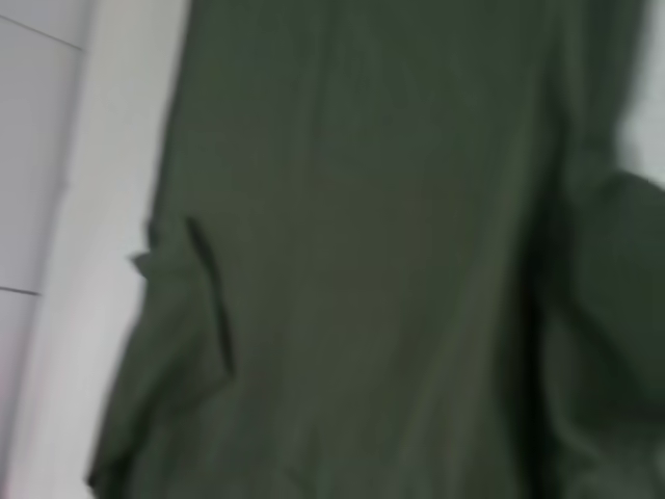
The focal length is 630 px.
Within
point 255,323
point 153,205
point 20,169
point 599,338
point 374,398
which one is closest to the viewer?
point 599,338

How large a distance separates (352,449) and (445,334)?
0.315 feet

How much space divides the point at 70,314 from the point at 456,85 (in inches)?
24.32

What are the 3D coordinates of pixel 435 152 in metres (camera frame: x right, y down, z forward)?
(0.059, -0.060, 0.383)

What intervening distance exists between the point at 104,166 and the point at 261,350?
470 mm

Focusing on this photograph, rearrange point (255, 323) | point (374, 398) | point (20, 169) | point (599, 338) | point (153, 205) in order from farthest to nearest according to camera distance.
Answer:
point (20, 169) > point (153, 205) > point (255, 323) > point (374, 398) > point (599, 338)

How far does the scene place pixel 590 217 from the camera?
0.299 metres

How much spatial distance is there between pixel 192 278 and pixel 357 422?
247mm

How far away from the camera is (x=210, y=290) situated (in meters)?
0.543

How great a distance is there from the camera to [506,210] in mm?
335

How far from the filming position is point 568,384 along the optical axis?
11.45 inches

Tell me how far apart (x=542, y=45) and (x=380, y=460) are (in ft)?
0.811

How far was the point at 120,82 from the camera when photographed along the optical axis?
0.851 meters

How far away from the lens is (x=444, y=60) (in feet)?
1.299

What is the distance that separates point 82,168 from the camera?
2.934 feet

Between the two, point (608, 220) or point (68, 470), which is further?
point (68, 470)

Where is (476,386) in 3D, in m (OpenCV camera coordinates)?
(0.071, 0.070, 0.327)

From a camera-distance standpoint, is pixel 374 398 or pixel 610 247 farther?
pixel 374 398

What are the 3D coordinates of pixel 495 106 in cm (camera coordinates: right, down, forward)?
(8.8, -8.2, 35.7)

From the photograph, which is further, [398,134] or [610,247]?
[398,134]

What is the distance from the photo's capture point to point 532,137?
1.092 ft

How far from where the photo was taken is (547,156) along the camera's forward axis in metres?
0.323

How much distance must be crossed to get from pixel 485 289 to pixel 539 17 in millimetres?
151
